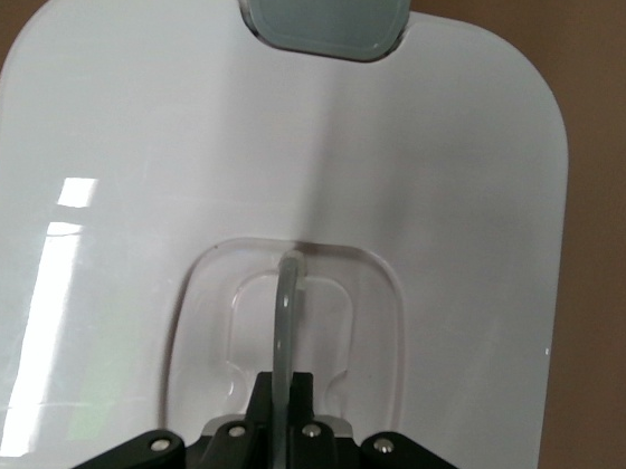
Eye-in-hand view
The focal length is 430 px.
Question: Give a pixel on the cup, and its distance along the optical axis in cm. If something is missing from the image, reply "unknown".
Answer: unknown

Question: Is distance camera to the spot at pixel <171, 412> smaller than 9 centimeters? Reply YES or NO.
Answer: NO.

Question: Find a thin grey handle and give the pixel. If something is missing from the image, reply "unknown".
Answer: <286, 297>

